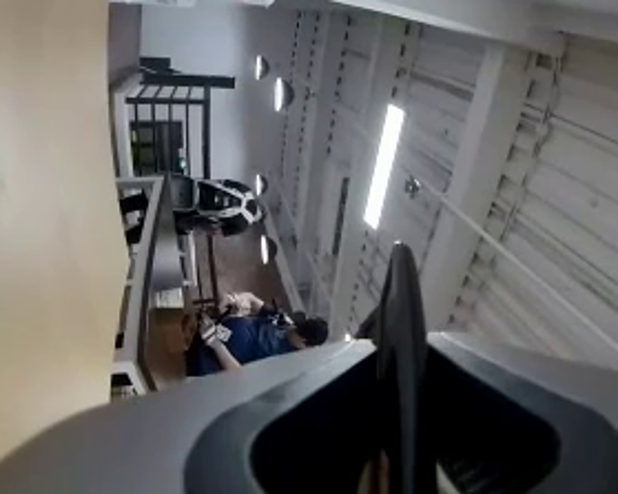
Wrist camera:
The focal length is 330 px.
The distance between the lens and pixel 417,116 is 3.08 m.
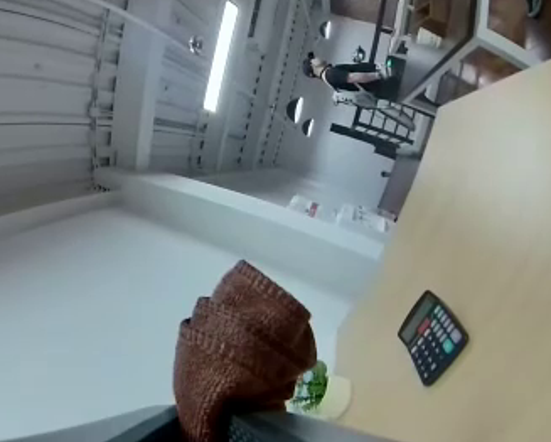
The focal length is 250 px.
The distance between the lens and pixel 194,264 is 1.35 m.
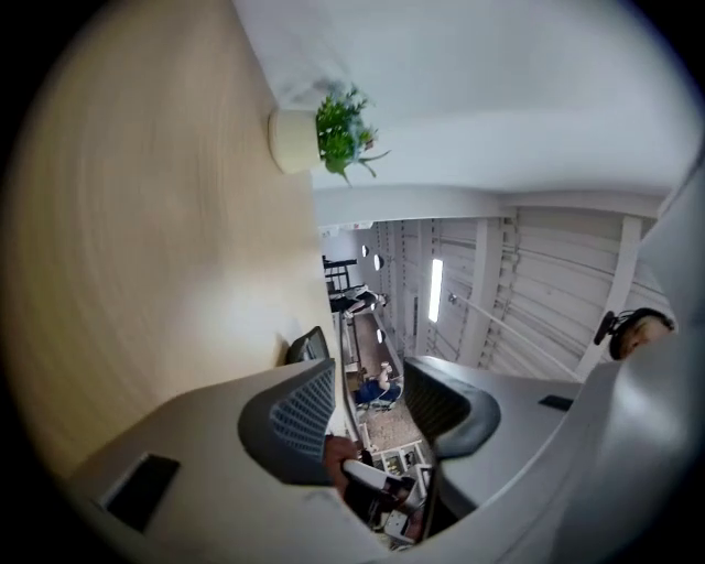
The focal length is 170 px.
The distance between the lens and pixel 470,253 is 2.51 m.
